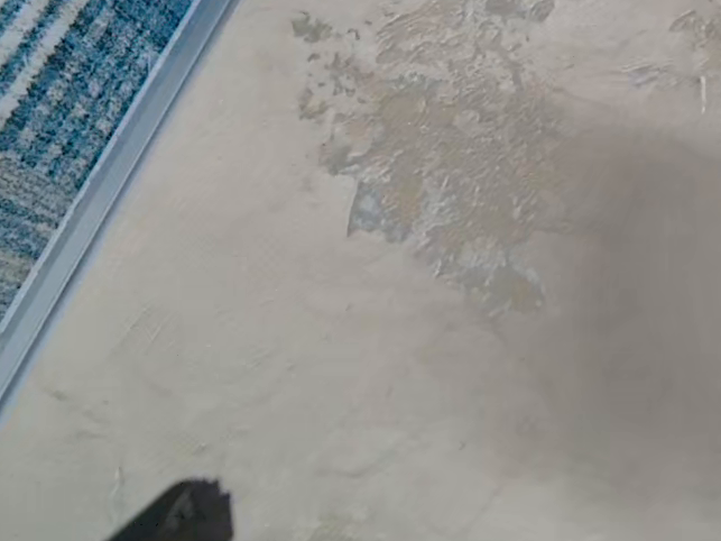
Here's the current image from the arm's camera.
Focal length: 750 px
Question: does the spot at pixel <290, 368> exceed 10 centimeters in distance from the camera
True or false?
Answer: True.

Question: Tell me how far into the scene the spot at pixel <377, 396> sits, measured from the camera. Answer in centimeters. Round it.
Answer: I'd say 24 centimeters.

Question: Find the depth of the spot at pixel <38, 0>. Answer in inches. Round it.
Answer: I'd say 13 inches.

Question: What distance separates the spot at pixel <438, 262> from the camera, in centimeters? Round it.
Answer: I'd estimate 24 centimeters.

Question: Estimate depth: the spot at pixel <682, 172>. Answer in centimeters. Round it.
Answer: About 21 centimeters.

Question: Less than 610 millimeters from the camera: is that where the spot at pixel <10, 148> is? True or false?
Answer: True.

